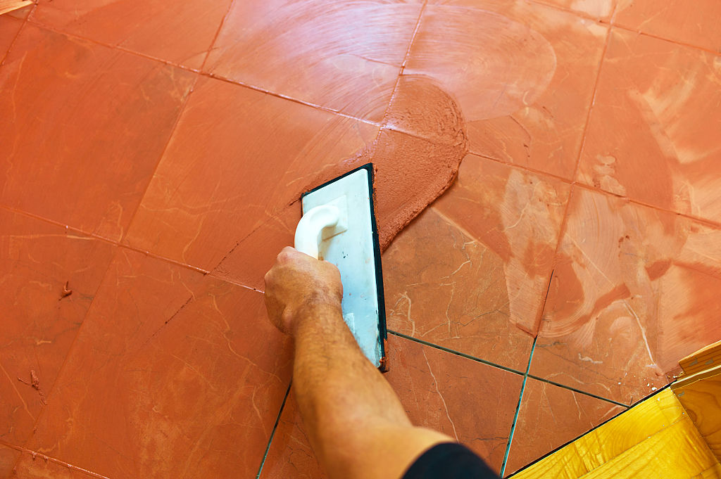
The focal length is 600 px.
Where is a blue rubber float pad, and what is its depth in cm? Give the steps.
Position in the image: (356, 257)
Edges: (340, 176), (377, 366)
Apparent size = √((377 − 340)² + (366 − 176)²) = 194 px
True size ≈ 26.0 cm
Depth = focal length × true size ÷ apparent size = 600 × 26.0 ÷ 194 = 80.4 cm
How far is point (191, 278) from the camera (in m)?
0.864
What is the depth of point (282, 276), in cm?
76.0
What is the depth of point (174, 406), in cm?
81.5
